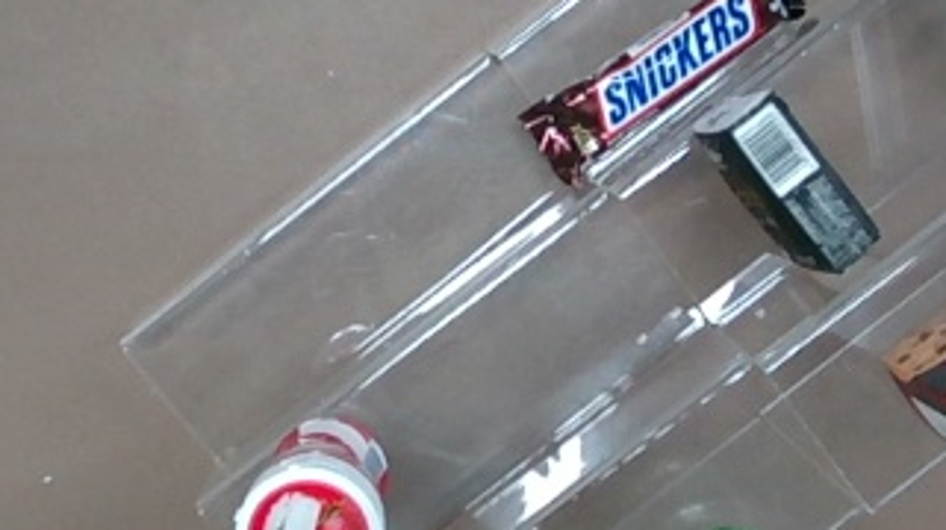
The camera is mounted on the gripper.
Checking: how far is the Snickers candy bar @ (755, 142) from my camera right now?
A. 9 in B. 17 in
B
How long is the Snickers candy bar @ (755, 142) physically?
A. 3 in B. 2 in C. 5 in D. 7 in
A
